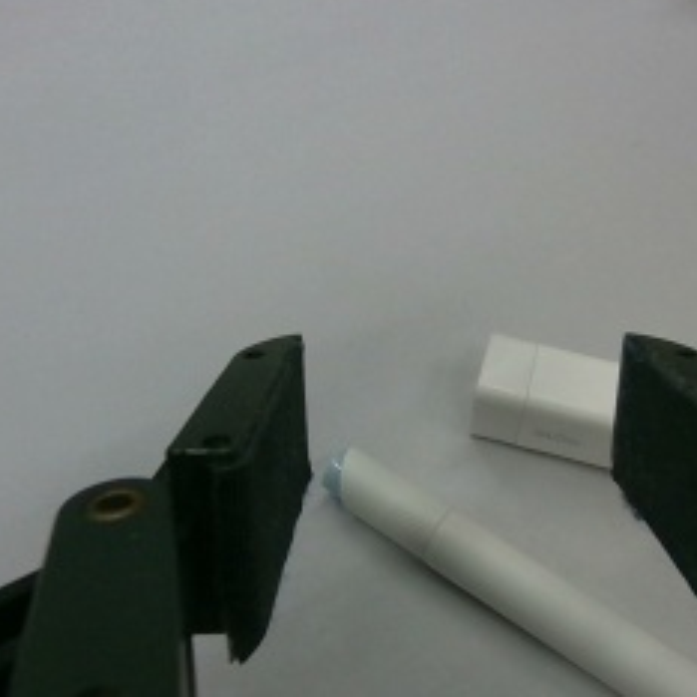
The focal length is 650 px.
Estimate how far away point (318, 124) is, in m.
0.24
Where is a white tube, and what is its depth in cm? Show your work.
Position in the image: (608, 647)
Opposite edges: (509, 618), (542, 567)
Span in pixels = √((542 − 509)² + (618 − 567)²) = 61 px
Actual span ≈ 1.2 cm
Depth = focal length × actual span ÷ span in pixels = 650 × 1.2 ÷ 61 = 12.8 cm
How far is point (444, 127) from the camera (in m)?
0.25
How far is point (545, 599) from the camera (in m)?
0.13
